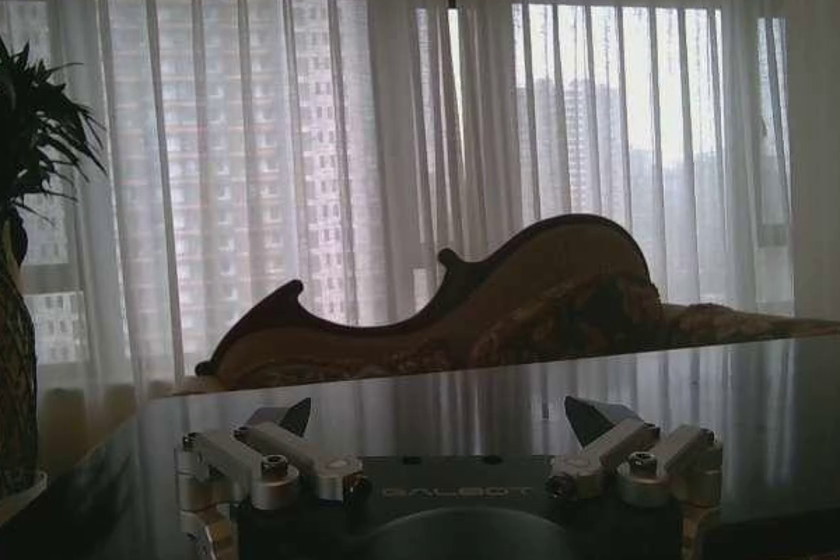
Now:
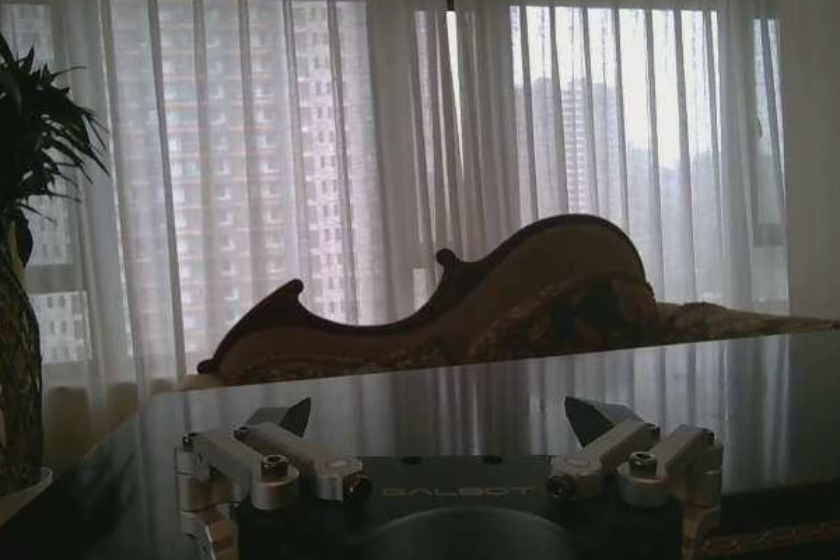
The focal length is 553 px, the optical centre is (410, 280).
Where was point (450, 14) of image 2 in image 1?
[451, 12]
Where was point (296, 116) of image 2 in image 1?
[295, 116]
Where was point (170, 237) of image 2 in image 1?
[168, 237]
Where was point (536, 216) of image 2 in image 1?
[539, 216]
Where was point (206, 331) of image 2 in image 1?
[205, 331]
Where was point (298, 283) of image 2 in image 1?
[298, 283]
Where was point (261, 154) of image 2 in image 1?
[260, 154]
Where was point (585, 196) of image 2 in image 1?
[588, 196]
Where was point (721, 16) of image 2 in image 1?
[725, 14]
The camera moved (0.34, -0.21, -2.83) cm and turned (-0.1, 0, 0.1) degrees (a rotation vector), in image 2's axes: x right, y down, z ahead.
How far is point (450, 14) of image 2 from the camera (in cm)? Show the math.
Match in image 1: (451, 12)
Lens distortion: small
Without the rotation = (451, 12) rotated by (0.1, 0, -0.1) degrees = (451, 11)
Shift in y = 11 − 14 = -3 px, too small to triangulate
Depth by eye ≈ 260.8 cm
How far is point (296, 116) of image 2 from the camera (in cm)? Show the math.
Match in image 1: (295, 116)
Lens distortion: small
Without the rotation = (295, 116) rotated by (0.1, 0, -0.1) degrees = (295, 115)
Shift in x = 295 − 296 = -1 px, too small to triangulate
Depth by eye ≈ 246.8 cm
